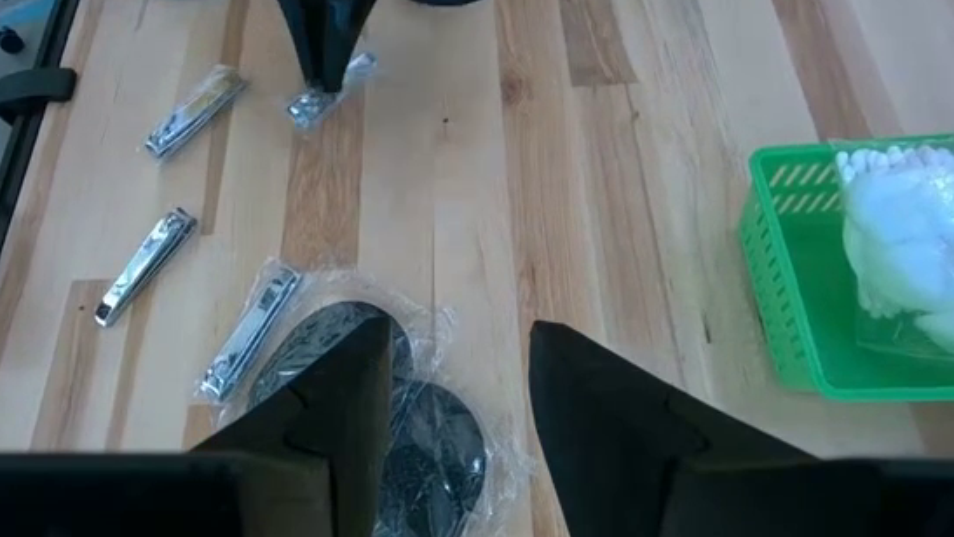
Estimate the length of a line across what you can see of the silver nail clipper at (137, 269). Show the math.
Real size ≈ 7.9 cm
Edges: (95, 318), (187, 213)
Size in the image = √((187 - 95)² + (318 - 213)²) = 140 px
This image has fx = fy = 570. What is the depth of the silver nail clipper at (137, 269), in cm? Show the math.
Depth = focal length · real size / size in the image = 570 · 7.9 / 140 = 32.2 cm
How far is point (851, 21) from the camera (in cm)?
34.7
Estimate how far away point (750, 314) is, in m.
0.286
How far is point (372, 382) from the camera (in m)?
0.081
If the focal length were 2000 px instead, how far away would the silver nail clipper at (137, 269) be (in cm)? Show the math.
Depth = focal length · real size / size in the image = 2000 · 7.9 / 140 = 112.9 cm
